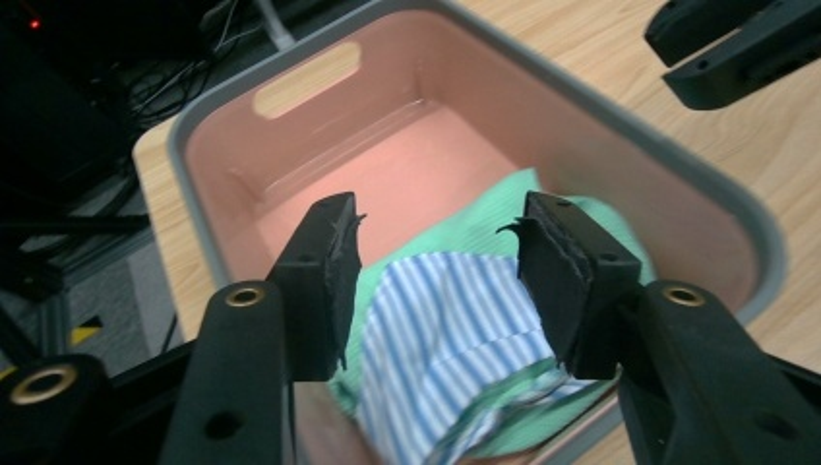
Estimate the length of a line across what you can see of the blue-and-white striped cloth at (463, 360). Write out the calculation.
Physical size ≈ 8.0 cm
Opposite edges: (363, 353), (527, 366)
Size in the image = sqrt((527 - 363)^2 + (366 - 353)^2) = 165 px
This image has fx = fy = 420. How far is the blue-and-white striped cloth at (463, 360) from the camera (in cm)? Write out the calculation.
Depth = focal length * physical size / size in the image = 420 * 8.0 / 165 = 20.4 cm
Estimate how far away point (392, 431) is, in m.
0.190
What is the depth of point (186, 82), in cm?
165.1
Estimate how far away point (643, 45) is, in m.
0.338
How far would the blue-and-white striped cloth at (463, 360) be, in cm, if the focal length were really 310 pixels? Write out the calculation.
Depth = focal length * physical size / size in the image = 310 * 8.0 / 165 = 15.0 cm
